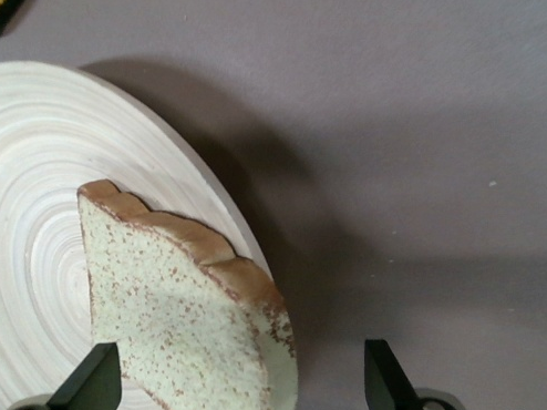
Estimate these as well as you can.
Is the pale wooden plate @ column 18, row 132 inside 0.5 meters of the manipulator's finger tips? yes
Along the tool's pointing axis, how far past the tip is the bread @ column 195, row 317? approximately 33 millimeters
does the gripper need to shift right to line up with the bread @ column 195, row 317 no
